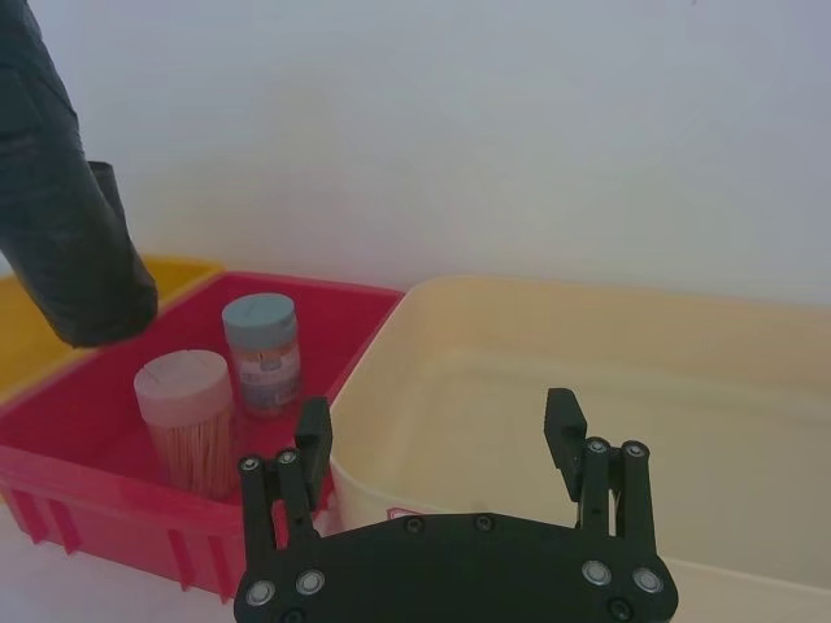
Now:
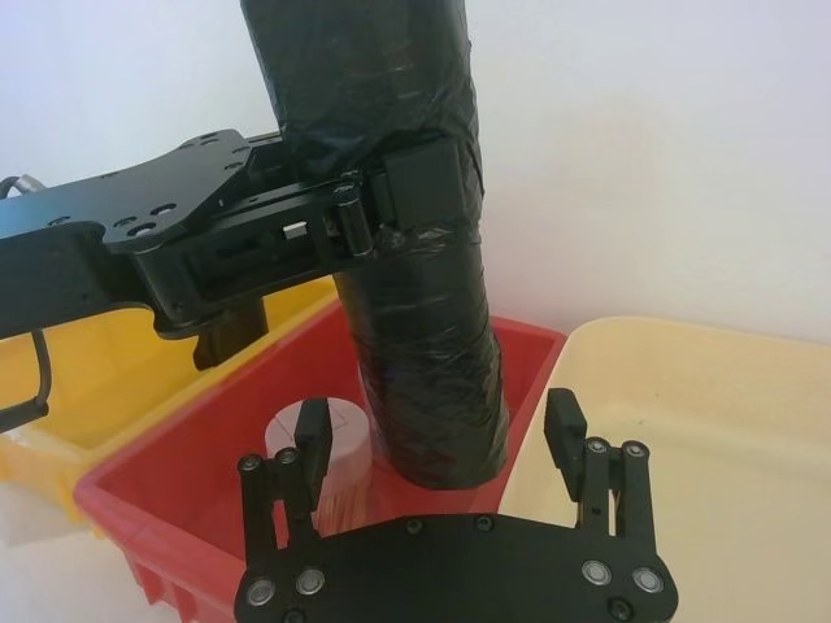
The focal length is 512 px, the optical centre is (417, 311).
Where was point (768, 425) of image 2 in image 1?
[568, 354]
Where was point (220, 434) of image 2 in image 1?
[96, 396]
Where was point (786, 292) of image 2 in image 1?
[570, 247]
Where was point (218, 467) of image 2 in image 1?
[97, 427]
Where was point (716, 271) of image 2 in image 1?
[520, 234]
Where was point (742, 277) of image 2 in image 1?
[539, 237]
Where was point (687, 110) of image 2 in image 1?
[482, 104]
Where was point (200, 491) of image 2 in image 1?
[80, 447]
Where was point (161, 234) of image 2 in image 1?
moved
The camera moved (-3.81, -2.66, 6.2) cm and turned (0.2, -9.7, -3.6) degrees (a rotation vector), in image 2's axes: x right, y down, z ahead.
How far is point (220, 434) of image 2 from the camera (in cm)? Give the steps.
In image 1: (96, 396)
Lens distortion: small
Corrected for the turn = (96, 396) rotated by (-0.2, 9.7, 3.6) degrees = (202, 375)
Shift in y = 375 - 434 = -59 px
Pixels from centre = 375 - 311 = 64 px
Depth = (focal length · move down - pixels from centre · move ahead) / shift = (512 · (-2.66) - 64 · 6.2) / (-59) = (-1361.92 - 396.8) / (-59) = -1758.72 / (-59) = 29.8 cm
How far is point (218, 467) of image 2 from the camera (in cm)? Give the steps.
In image 1: (97, 427)
Lens distortion: small
Corrected for the turn = (97, 427) rotated by (-0.2, 9.7, 3.6) degrees = (201, 403)
Shift in y = 403 - 467 = -64 px
Pixels from centre = 403 - 311 = 92 px
Depth = (focal length · move down - pixels from centre · move ahead) / shift = (512 · (-2.66) - 92 · 6.2) / (-64) = (-1361.92 - 570.4) / (-64) = -1932.32 / (-64) = 30.2 cm
